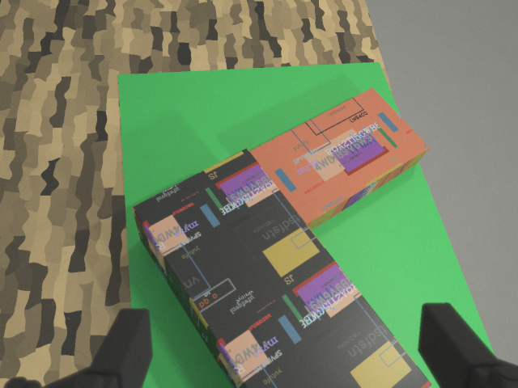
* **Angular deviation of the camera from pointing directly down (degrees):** 29
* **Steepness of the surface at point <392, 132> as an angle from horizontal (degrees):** 0
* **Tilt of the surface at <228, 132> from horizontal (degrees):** 0
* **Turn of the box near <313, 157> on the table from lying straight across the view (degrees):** 35
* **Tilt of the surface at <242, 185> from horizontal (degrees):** 0
